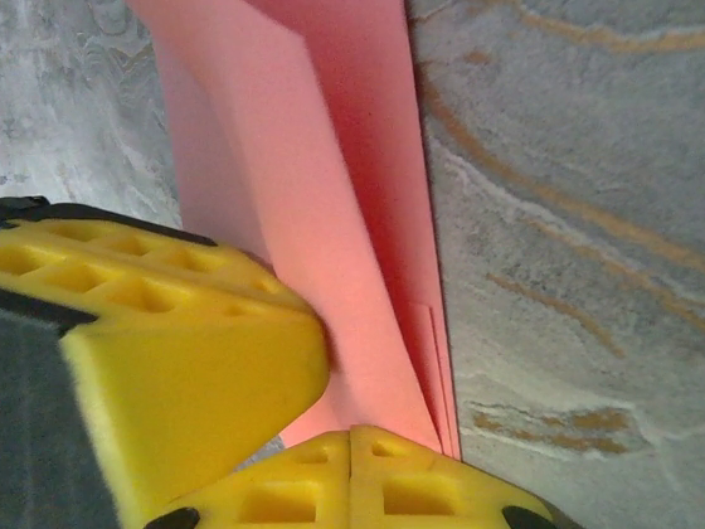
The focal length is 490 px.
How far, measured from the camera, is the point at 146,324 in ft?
0.226

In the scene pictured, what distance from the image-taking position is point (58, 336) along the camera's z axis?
6.4cm

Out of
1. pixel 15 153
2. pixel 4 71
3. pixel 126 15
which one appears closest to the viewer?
pixel 126 15

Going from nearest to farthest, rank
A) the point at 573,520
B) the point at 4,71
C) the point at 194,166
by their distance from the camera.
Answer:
the point at 573,520 < the point at 194,166 < the point at 4,71

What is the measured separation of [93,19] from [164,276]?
0.145 meters

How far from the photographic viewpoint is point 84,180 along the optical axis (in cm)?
25.1

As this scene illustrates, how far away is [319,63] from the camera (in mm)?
77

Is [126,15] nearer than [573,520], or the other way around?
[573,520]

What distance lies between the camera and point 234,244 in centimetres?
12.0

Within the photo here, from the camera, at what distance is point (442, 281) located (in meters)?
0.072

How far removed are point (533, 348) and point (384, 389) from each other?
0.100 feet

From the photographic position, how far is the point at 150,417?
0.227 ft

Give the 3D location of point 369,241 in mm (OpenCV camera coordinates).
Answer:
(3, -4, 76)

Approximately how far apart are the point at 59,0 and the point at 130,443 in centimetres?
22.1

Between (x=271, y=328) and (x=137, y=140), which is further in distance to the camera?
(x=137, y=140)

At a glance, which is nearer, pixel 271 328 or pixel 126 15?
pixel 271 328

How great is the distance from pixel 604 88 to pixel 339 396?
0.226 ft

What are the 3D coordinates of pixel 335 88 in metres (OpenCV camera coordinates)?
(-0.003, -0.027, 0.076)

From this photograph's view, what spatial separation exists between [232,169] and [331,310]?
5.1 centimetres

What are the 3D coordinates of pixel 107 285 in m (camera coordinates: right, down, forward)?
(-0.040, 0.003, 0.079)

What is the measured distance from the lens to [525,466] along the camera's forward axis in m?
0.067

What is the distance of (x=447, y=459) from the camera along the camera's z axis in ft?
0.254
